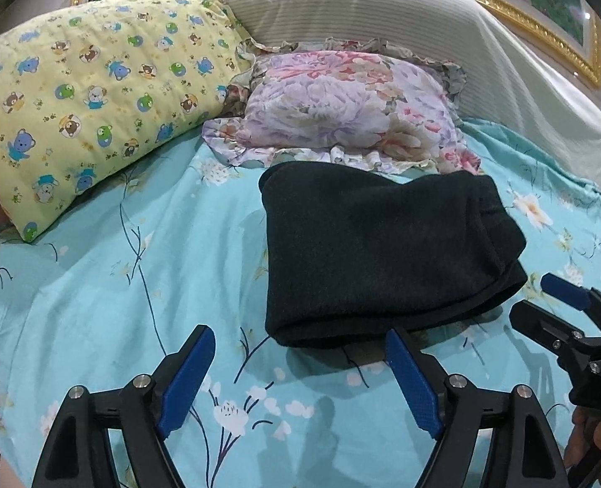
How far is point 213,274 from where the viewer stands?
21.6cm

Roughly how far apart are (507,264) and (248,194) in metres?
0.278

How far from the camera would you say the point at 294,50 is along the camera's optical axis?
0.382 metres

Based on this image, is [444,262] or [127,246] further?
[127,246]

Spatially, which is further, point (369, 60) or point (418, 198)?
point (369, 60)

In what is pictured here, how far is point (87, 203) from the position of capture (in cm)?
24.6

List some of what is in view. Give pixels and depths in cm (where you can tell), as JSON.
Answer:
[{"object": "black pants", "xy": [380, 250], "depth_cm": 17.1}, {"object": "floral ruffled pillow", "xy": [347, 108], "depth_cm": 34.6}, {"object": "turquoise floral bedsheet", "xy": [96, 295], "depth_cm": 17.8}, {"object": "striped bolster", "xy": [430, 33]}, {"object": "yellow bear-print pillow", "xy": [96, 103]}]

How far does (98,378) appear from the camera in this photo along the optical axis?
5.10 inches

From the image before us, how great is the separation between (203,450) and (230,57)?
54.4 centimetres

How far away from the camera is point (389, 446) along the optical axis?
12.1 cm

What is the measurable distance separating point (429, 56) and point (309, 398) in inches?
22.48

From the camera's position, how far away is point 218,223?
26.0 centimetres

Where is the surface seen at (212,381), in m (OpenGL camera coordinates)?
(-0.061, -0.094, -0.151)

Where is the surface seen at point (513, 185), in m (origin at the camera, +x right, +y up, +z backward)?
(0.427, 0.126, -0.375)

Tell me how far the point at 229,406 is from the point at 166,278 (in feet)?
0.389

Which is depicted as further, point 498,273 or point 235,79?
point 235,79

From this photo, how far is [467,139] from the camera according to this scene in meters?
0.415

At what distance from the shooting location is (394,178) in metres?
0.337
